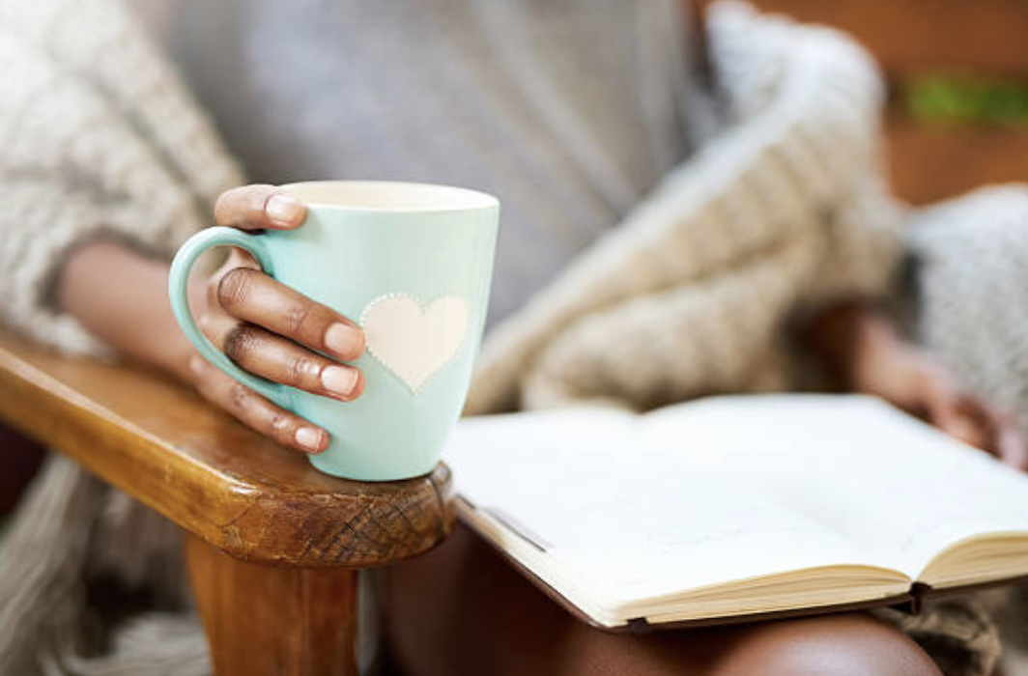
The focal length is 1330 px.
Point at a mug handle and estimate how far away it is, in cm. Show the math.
Pixel: (186, 317)
Endpoints: (198, 232), (278, 405)
Span in pixels = √((278 - 198)² + (405 - 232)²) = 191 px
Real span ≈ 7.4 cm
Distance from the camera = focal length × real span / span in pixels = 1330 × 7.4 / 191 = 51.5 cm
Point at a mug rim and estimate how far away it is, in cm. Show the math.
Pixel: (387, 192)
Endpoints: (281, 186), (499, 200)
Span in pixels = √((499 - 281)² + (200 - 186)²) = 218 px
Real span ≈ 9.3 cm
Distance from the camera = focal length × real span / span in pixels = 1330 × 9.3 / 218 = 56.7 cm
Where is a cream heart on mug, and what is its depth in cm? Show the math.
Pixel: (414, 334)
Endpoints: (365, 338), (467, 330)
Span in pixels = √((467 - 365)² + (338 - 330)²) = 102 px
Real span ≈ 3.9 cm
Distance from the camera = focal length × real span / span in pixels = 1330 × 3.9 / 102 = 50.9 cm
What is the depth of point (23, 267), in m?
0.673
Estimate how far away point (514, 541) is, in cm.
55.6
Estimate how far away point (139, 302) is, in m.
0.650
